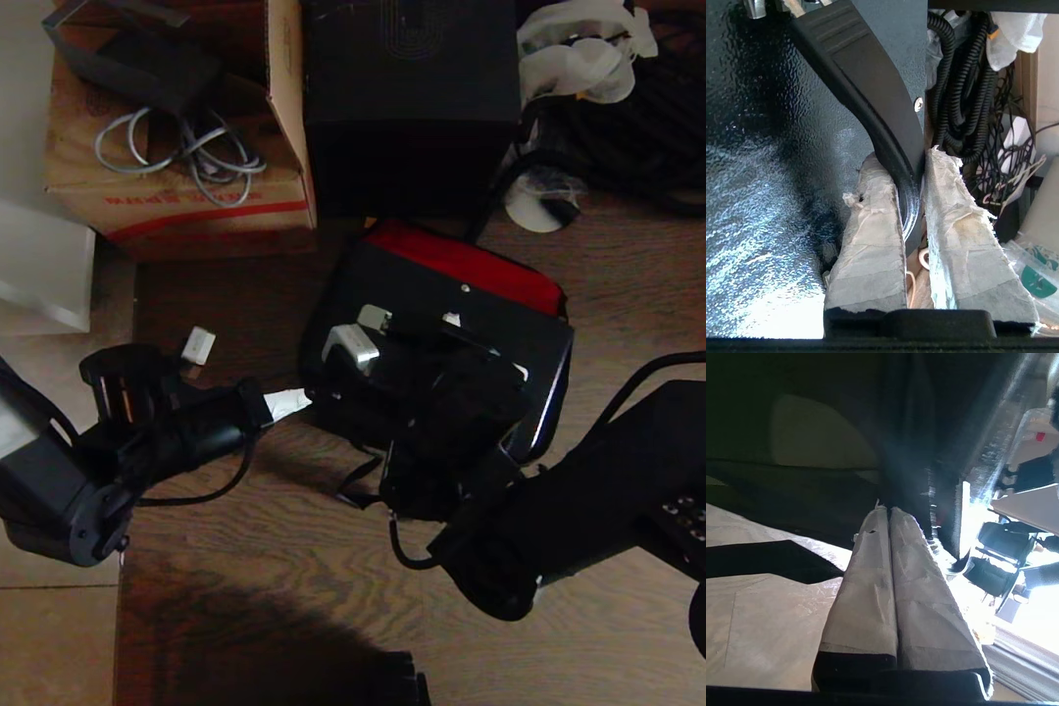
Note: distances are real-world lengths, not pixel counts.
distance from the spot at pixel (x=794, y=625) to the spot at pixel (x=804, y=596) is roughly 6.0 centimeters
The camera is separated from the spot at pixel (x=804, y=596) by 55.0 centimeters.
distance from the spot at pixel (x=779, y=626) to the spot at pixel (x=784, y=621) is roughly 1.3 centimeters
